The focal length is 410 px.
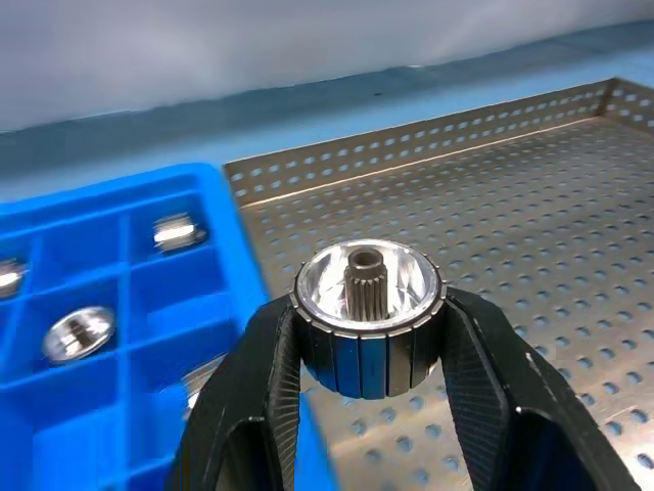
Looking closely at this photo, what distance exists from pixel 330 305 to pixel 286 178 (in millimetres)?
283

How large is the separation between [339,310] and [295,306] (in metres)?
0.01

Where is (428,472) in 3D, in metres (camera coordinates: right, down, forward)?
(0.046, 0.102, 0.182)

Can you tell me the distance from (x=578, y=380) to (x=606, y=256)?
10.9 centimetres

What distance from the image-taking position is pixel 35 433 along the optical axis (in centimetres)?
19.6

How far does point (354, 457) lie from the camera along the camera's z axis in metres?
0.19

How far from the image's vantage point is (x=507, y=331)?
7.2cm

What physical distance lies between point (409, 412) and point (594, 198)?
0.809ft

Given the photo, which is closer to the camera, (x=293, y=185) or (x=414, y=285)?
(x=414, y=285)

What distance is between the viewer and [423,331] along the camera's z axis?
0.08 meters

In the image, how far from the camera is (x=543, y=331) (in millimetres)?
236

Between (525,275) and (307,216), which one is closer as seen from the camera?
(525,275)

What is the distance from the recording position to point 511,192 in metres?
0.34

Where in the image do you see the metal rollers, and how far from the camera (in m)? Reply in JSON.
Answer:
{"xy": [368, 312], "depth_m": 0.086}

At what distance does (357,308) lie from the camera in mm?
87

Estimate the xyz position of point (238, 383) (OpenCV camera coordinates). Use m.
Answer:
(-0.014, 0.022, 0.066)

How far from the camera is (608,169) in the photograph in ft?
1.17

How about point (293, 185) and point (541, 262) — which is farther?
point (293, 185)
